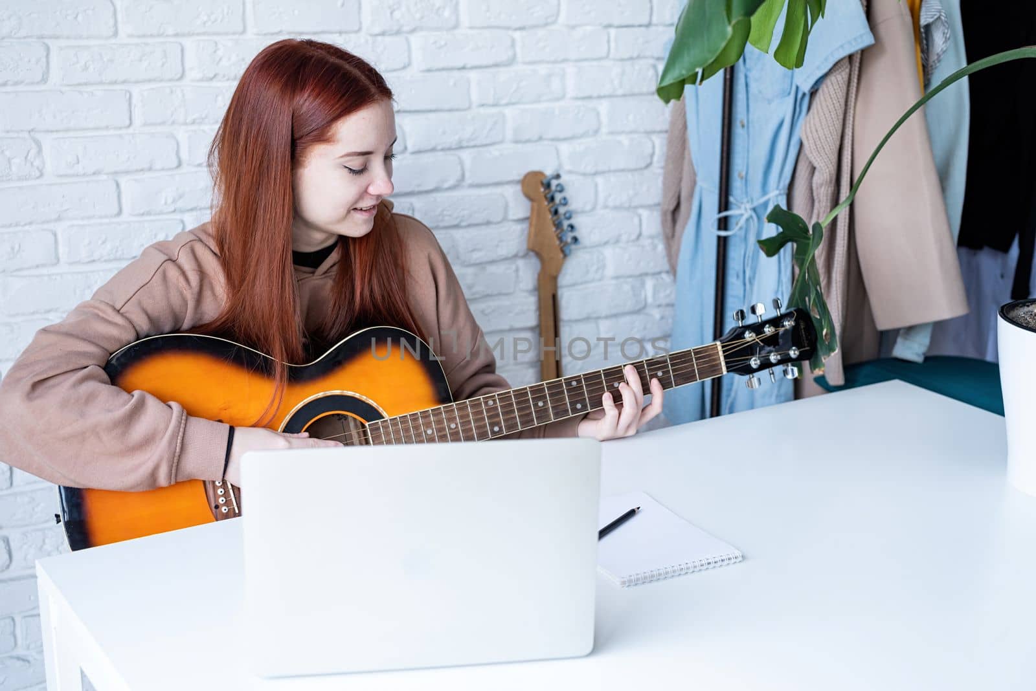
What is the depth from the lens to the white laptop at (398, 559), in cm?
83.1
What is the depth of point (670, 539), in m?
1.06
